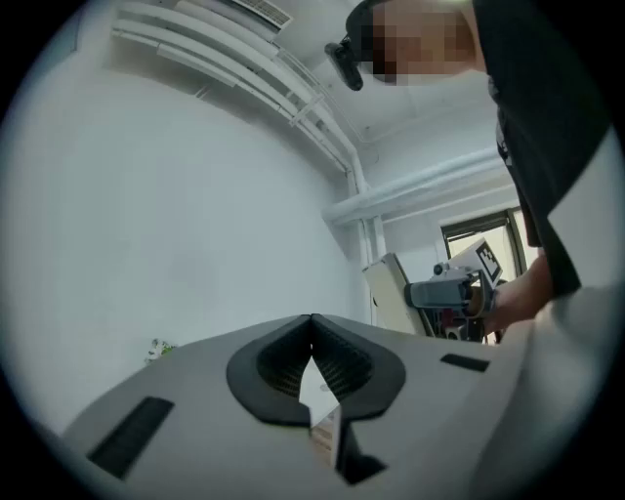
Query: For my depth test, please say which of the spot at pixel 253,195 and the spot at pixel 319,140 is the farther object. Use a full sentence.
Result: Comparing how far the spot at pixel 253,195 and the spot at pixel 319,140 are from the camera, the farther is the spot at pixel 319,140.
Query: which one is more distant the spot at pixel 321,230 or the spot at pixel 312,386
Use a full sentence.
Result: Between the spot at pixel 321,230 and the spot at pixel 312,386, the one lying at greater depth is the spot at pixel 321,230.
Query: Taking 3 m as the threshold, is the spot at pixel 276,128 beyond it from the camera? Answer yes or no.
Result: No
